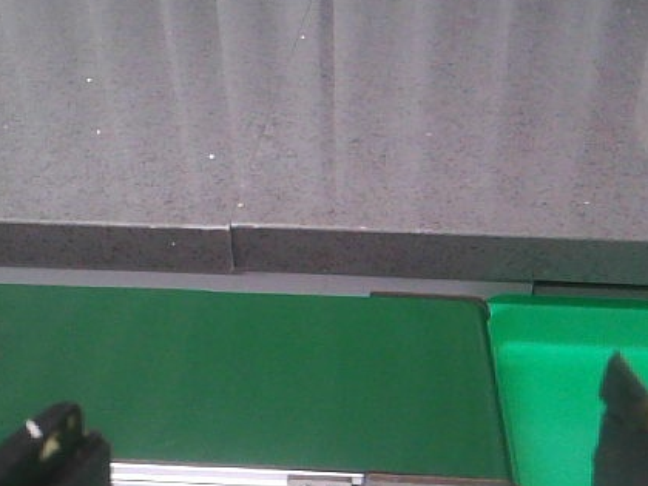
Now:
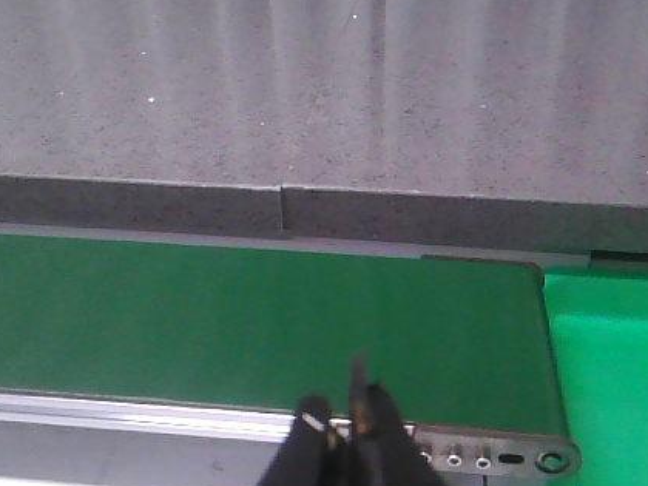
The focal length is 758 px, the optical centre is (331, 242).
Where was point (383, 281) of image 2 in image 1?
[333, 321]
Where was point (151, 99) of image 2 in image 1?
[98, 131]
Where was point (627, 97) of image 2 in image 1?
[567, 122]
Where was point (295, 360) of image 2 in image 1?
[247, 409]
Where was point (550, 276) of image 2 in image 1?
[494, 306]
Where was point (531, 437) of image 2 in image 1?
[476, 481]
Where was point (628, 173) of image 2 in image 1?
[567, 204]
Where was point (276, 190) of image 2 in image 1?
[226, 229]
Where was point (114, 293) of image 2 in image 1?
[64, 343]
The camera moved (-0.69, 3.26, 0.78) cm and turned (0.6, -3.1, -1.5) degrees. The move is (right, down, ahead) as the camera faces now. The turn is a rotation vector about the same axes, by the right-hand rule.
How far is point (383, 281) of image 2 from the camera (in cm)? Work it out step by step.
In image 1: (333, 321)
Lens distortion: small
Without the rotation = (333, 321) rotated by (-0.6, 3.1, 1.5) degrees = (372, 330)
Disparity in y = 330 - 281 = 49 px
Pixels from centre = 330 - 242 = 88 px
Depth = (focal length * move down - pixels from centre * move ahead) / disparity = (758 * 3.26 - 88 * 0.78) / 49 = (2471.08 - 68.64) / 49 = 2402.44 / 49 = 49.0 cm
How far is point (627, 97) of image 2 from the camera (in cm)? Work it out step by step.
In image 1: (567, 122)
Lens distortion: small
Without the rotation = (567, 122) rotated by (-0.6, 3.1, 1.5) degrees = (615, 135)
Disparity in y = 135 - 97 = 38 px
Pixels from centre = 135 - 242 = -107 px
Depth = (focal length * move down - pixels from centre * move ahead) / disparity = (758 * 3.26 - (-107) * 0.78) / 38 = (2471.08 - (-83.46)) / 38 = 2554.54 / 38 = 67.2 cm
